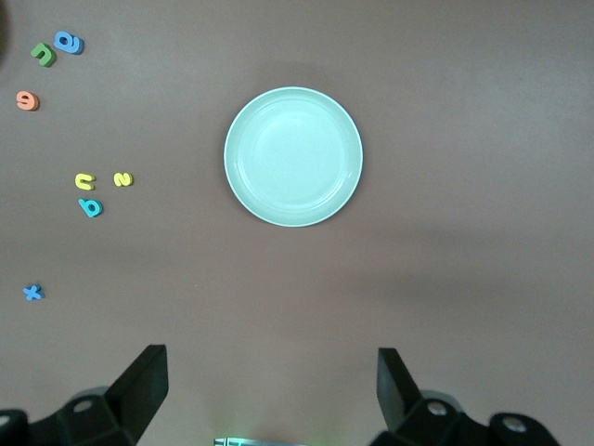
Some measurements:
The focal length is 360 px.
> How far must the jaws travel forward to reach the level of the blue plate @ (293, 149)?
~38.7 cm
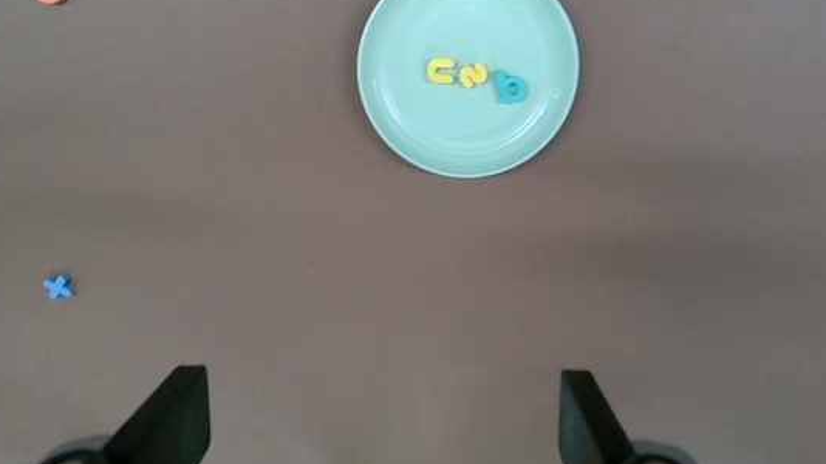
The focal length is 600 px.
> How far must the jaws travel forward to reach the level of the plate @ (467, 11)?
~40.3 cm
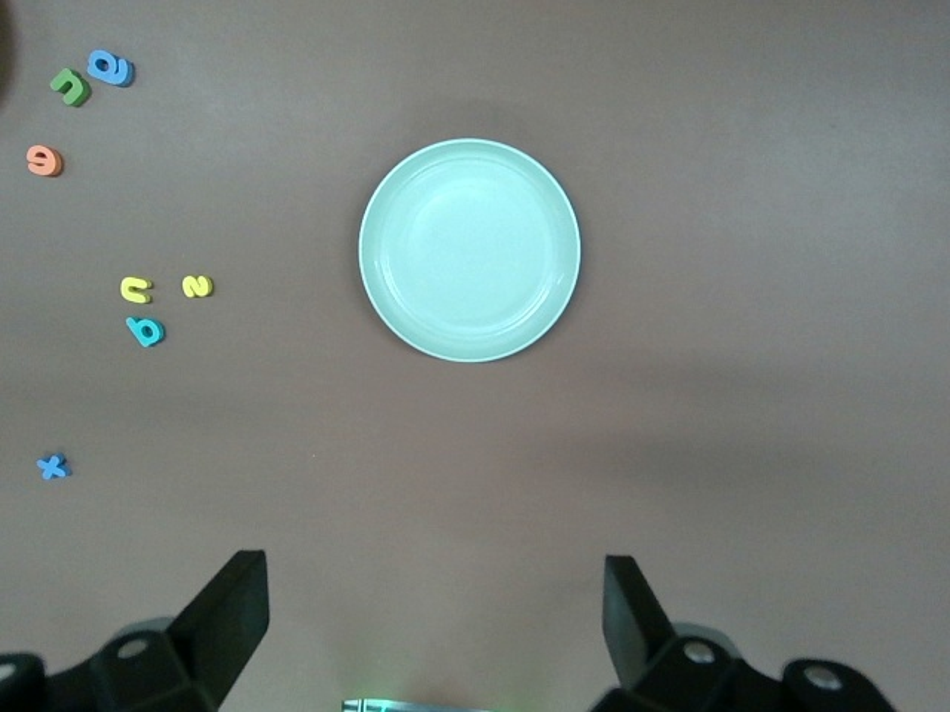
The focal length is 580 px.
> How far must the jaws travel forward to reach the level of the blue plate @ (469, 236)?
~38.6 cm
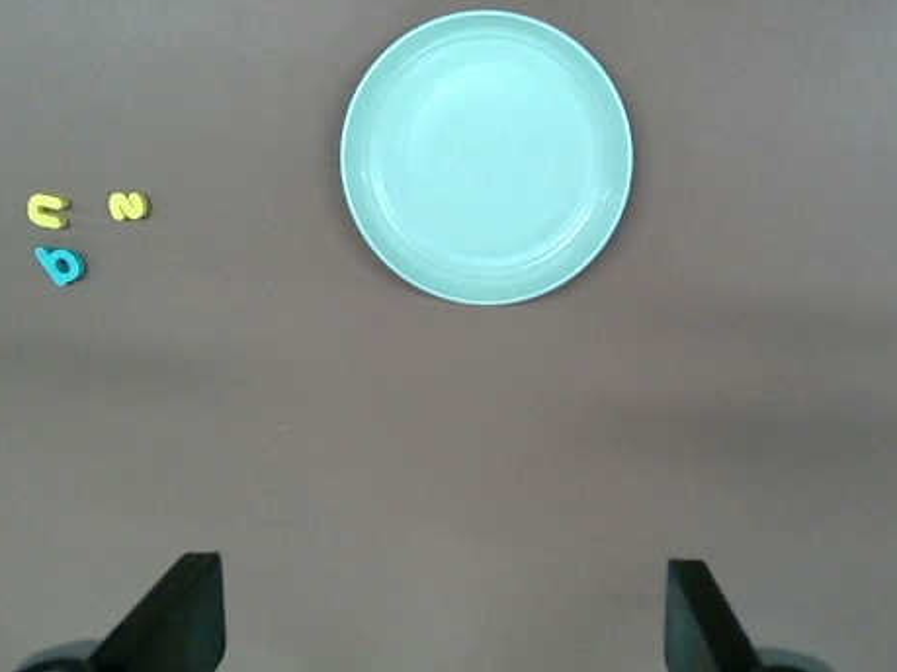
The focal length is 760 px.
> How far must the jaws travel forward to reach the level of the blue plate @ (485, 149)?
~38.7 cm
